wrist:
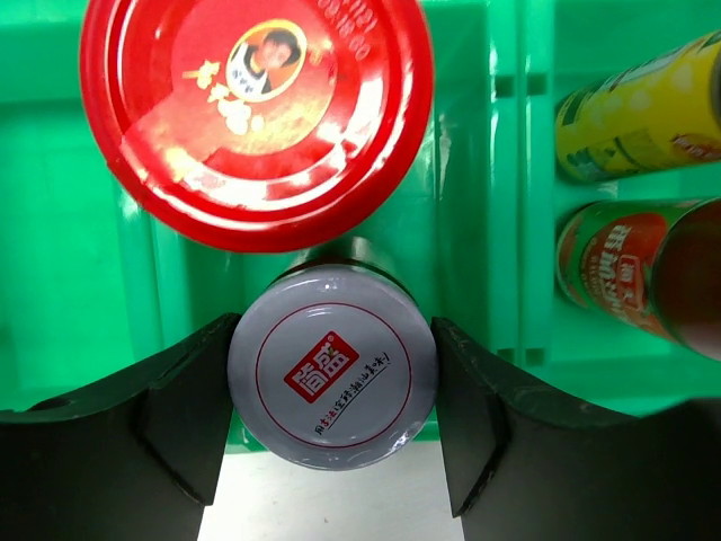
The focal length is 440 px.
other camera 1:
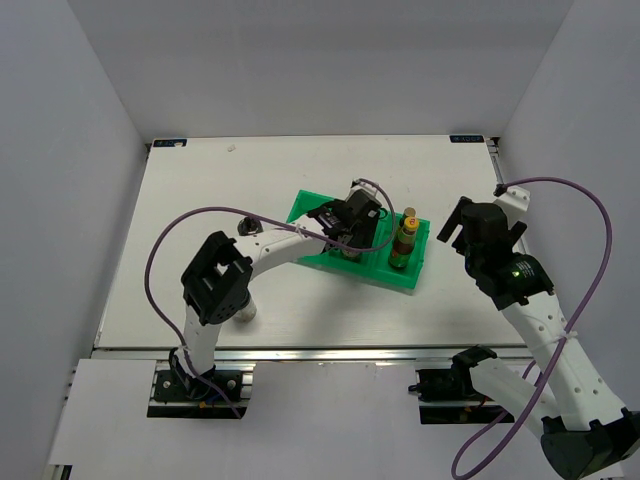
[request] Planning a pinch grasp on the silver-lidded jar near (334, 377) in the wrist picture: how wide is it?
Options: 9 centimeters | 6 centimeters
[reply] 6 centimeters
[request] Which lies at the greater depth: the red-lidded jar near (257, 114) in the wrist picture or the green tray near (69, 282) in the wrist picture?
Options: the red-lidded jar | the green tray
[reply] the green tray
